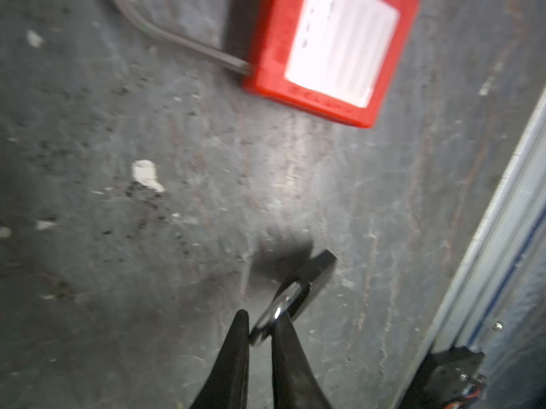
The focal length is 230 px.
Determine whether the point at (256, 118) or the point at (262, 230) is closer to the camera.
the point at (256, 118)
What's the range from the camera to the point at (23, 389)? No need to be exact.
0.10 meters
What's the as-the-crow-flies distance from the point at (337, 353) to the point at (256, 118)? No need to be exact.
0.16 meters
